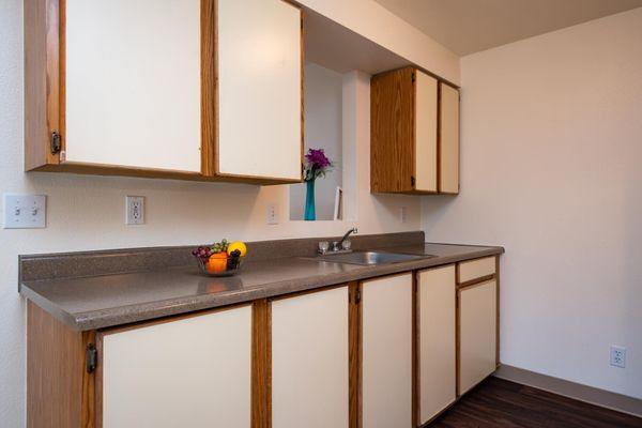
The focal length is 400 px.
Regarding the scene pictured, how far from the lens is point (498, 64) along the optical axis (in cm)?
280

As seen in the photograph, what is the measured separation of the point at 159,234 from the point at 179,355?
2.20 feet

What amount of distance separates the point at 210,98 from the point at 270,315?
2.66 ft

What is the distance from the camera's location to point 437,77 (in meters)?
2.77

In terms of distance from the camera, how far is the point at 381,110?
270cm

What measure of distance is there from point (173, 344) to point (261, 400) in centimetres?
40

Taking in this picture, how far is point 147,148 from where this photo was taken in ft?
4.28

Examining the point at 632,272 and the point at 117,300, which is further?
the point at 632,272

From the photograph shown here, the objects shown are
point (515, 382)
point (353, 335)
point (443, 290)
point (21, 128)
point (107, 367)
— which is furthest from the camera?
point (515, 382)

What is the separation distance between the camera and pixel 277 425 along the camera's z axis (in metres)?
1.36

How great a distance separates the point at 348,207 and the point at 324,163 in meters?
0.37

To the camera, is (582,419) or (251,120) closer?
(251,120)

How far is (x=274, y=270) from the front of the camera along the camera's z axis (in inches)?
65.0

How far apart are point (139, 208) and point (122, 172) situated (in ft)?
0.80

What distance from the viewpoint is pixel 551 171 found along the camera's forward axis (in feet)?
8.45

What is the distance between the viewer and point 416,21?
243cm

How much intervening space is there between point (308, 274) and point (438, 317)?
99 cm

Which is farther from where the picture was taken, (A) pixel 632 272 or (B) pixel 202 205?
(A) pixel 632 272

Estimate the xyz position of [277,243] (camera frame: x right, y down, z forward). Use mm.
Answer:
(-226, 153, 2068)

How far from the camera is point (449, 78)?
2863 mm

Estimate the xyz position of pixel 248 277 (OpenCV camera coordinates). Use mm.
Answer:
(-265, 234, 1456)

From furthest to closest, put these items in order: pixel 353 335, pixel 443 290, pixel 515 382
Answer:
pixel 515 382, pixel 443 290, pixel 353 335

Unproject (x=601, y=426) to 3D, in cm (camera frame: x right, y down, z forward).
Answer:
(151, 114, 213)
